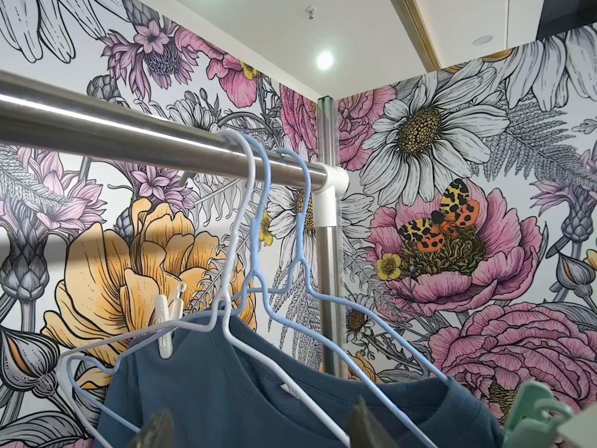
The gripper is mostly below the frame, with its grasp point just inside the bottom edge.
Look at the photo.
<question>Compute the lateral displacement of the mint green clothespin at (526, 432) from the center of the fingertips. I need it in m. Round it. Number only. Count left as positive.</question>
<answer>-0.13</answer>
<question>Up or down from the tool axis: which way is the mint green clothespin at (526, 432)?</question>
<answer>down</answer>
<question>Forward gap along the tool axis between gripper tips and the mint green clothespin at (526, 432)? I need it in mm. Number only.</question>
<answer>37</answer>
